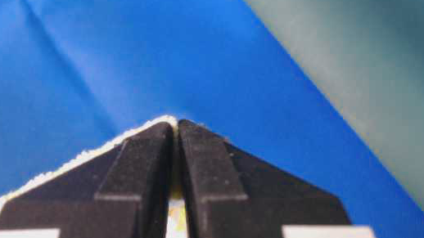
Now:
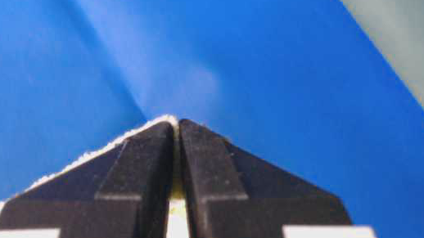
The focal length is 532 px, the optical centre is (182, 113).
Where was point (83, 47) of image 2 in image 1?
[78, 99]
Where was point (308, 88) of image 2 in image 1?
[266, 127]
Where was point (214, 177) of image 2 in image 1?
on the gripper
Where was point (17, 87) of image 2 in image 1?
[22, 134]
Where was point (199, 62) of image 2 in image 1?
[176, 109]
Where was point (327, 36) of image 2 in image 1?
[281, 84]
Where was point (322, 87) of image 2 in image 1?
[279, 126]
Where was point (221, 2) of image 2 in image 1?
[193, 60]
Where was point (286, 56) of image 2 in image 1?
[248, 101]
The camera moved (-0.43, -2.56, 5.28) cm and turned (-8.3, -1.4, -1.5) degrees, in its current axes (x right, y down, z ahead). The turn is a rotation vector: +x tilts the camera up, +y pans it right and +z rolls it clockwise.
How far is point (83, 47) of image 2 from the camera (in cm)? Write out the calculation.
In image 1: (78, 99)
Lens distortion: small
With the camera's turn undone = (78, 99) rotated by (8.3, 1.4, 1.5) degrees = (91, 19)
Shift in y = 19 - 47 = -28 px
Pixels from centre = 19 - 113 = -94 px
Depth = (focal length × move down - pixels from centre × move ahead) / shift = (532 × (-2.56) - (-94) × 5.28) / (-28) = (-1361.92 - (-496.32)) / (-28) = -865.6 / (-28) = 30.9 cm
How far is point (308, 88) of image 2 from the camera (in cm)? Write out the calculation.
In image 1: (266, 127)
Lens distortion: small
With the camera's turn undone = (266, 127) rotated by (8.3, 1.4, 1.5) degrees = (281, 52)
Shift in y = 52 - 88 = -36 px
Pixels from centre = 52 - 113 = -61 px
Depth = (focal length × move down - pixels from centre × move ahead) / shift = (532 × (-2.56) - (-61) × 5.28) / (-36) = (-1361.92 - (-322.08)) / (-36) = -1039.84 / (-36) = 28.9 cm
